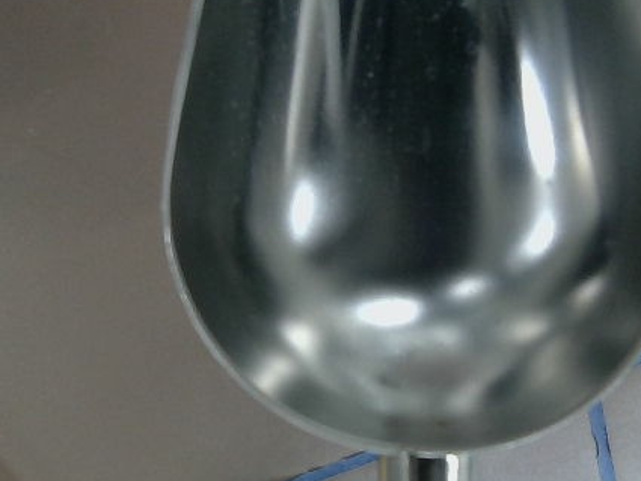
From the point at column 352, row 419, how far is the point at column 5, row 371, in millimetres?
305
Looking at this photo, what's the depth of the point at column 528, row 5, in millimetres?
140
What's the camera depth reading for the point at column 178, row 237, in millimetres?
124
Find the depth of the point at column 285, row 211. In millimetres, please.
129
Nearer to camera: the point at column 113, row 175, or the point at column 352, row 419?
point at column 352, row 419
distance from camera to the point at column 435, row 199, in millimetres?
131
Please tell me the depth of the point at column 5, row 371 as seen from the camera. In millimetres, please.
369
